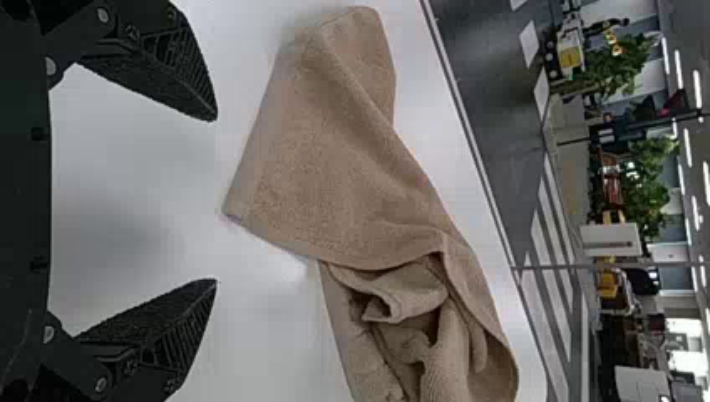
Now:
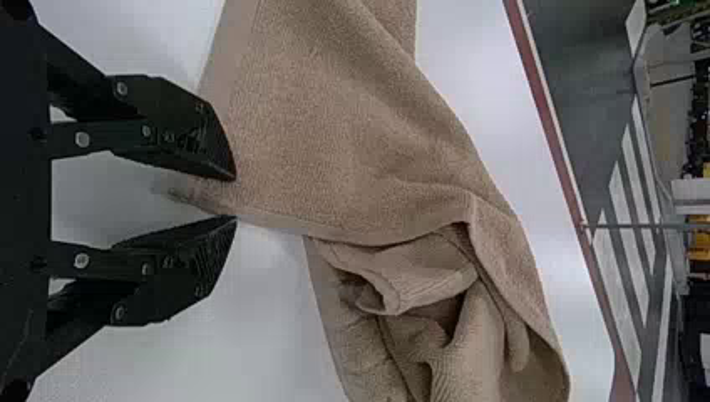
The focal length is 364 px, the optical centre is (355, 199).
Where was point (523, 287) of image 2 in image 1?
[481, 301]
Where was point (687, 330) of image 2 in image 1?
[604, 364]
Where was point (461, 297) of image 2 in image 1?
[437, 311]
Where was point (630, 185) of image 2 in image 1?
[548, 231]
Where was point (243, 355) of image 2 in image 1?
[275, 361]
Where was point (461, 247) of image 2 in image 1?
[435, 272]
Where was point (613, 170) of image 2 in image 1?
[533, 217]
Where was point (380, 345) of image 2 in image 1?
[379, 353]
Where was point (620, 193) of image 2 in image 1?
[540, 238]
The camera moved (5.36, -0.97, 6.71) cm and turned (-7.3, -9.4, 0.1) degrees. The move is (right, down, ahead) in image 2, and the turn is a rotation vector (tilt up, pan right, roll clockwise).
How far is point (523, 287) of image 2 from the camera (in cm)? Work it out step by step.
In image 1: (481, 301)
Lens distortion: small
Without the rotation = (481, 301) rotated by (7.3, 9.4, -0.1) degrees = (548, 258)
Disparity in y = 258 - 287 = -29 px
Pixels from centre = 258 - 199 = 59 px
Depth = (focal length · move down - pixels from centre · move ahead) / disparity = (364 · (-0.97) - 59 · 6.71) / (-29) = (-353.08 - 395.89) / (-29) = -748.97 / (-29) = 25.8 cm
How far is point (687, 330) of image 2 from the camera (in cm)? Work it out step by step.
In image 1: (604, 364)
Lens distortion: small
Without the rotation = (604, 364) rotated by (7.3, 9.4, -0.1) degrees = (687, 329)
Disparity in y = 329 - 330 = -1 px, too small to triangulate
Depth by eye ≈ 650.1 cm
